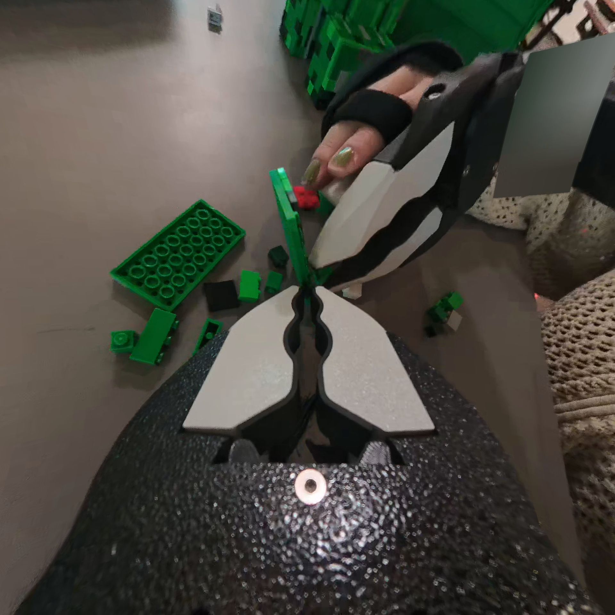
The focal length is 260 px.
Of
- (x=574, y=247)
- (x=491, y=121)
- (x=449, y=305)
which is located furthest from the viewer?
(x=574, y=247)

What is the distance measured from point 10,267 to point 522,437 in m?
0.319

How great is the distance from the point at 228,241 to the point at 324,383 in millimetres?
110

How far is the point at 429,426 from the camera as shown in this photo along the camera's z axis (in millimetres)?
64

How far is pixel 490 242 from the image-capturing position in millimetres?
267

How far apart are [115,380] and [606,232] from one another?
42.9 cm

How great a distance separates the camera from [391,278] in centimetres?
19.6

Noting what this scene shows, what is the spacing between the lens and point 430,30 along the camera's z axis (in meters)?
0.314

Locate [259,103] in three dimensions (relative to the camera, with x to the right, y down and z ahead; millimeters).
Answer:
(-38, -162, 205)

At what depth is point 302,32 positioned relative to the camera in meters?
0.227

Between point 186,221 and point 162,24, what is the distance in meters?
0.175

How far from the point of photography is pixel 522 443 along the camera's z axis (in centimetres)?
19.0

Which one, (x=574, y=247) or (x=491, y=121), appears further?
(x=574, y=247)

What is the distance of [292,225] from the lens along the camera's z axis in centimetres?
10.0

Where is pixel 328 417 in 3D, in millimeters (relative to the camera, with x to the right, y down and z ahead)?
(6, 31, 72)

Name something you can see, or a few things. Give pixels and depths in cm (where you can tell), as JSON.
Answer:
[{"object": "thin green plate", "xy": [289, 226], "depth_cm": 10.0}, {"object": "upside-down large green plate", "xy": [180, 253], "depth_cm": 13.5}, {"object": "small red brick", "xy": [306, 197]}, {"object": "black tile", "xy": [221, 294], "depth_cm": 13.8}]

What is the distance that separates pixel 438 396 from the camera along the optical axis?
72 mm

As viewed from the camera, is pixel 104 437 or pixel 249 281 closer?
pixel 104 437
